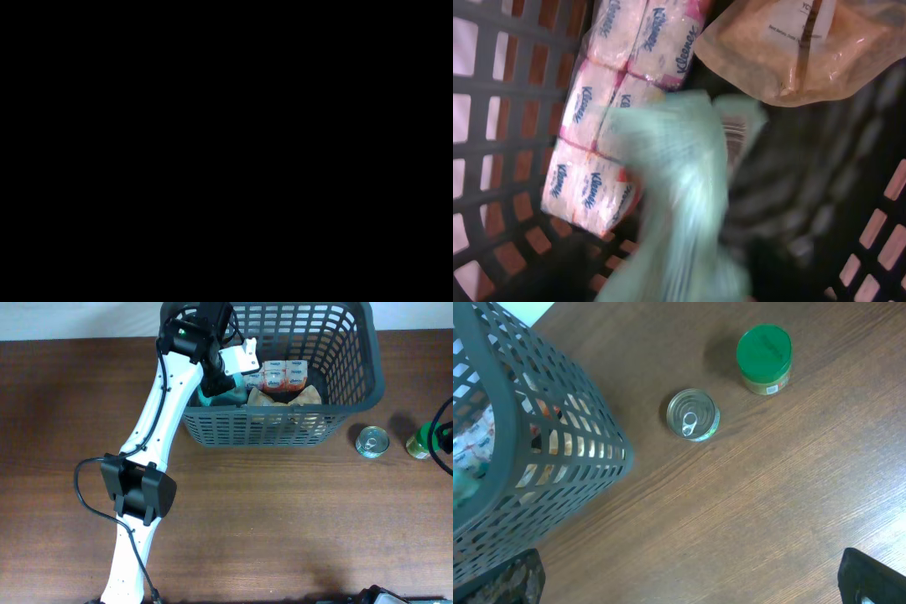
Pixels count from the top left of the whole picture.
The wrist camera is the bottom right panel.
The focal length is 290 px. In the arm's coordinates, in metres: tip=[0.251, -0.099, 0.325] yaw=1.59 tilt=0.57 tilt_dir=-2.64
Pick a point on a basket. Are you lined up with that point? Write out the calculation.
Basket: pixel (547, 416)
Where the gripper would land: (759, 497)
Gap right in the picture: about -0.184 m
Gap up in the picture: about 0.086 m
Picture right, in the arm's axes = (cos(yaw), sin(yaw)) = (cos(1.59), sin(1.59)) = (-0.019, 1.000)
Picture up, in the arm's axes = (-sin(yaw), cos(yaw)) = (-1.000, -0.019)
Move = gap right * picture right + gap up * picture up = -0.184 * (-0.019, 1.000) + 0.086 * (-1.000, -0.019) = (-0.083, -0.186) m
New position = tip + move = (0.251, -0.099) + (-0.083, -0.186) = (0.168, -0.285) m
Length of the move = sqrt((-0.083)^2 + (-0.186)^2) = 0.204 m
Lined up (within 0.02 m)? 0.204 >= 0.02, so no
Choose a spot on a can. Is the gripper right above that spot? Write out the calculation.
Can: pixel (692, 414)
Where the gripper would land: (759, 497)
Gap right in the picture: about -0.093 m
Gap up in the picture: about 0.122 m
Picture right, in the arm's axes = (cos(yaw), sin(yaw)) = (cos(1.59), sin(1.59)) = (-0.019, 1.000)
Picture up, in the arm's axes = (-sin(yaw), cos(yaw)) = (-1.000, -0.019)
Move = gap right * picture right + gap up * picture up = -0.093 * (-0.019, 1.000) + 0.122 * (-1.000, -0.019) = (-0.120, -0.095) m
New position = tip + move = (0.251, -0.099) + (-0.120, -0.095) = (0.131, -0.194) m
Length of the move = sqrt((-0.120)^2 + (-0.095)^2) = 0.153 m
Lined up (within 0.02 m)? 0.153 >= 0.02, so no
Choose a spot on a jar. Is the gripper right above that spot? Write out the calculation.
Jar: pixel (765, 357)
Where the gripper would land: (759, 497)
Gap right in the picture: about 0.013 m
Gap up in the picture: about 0.174 m
Picture right, in the arm's axes = (cos(yaw), sin(yaw)) = (cos(1.59), sin(1.59)) = (-0.019, 1.000)
Picture up, in the arm's axes = (-sin(yaw), cos(yaw)) = (-1.000, -0.019)
Move = gap right * picture right + gap up * picture up = 0.013 * (-0.019, 1.000) + 0.174 * (-1.000, -0.019) = (-0.174, 0.010) m
New position = tip + move = (0.251, -0.099) + (-0.174, 0.010) = (0.077, -0.089) m
Length of the move = sqrt((-0.174)^2 + 0.010^2) = 0.174 m
Lined up (within 0.02 m)? 0.174 >= 0.02, so no
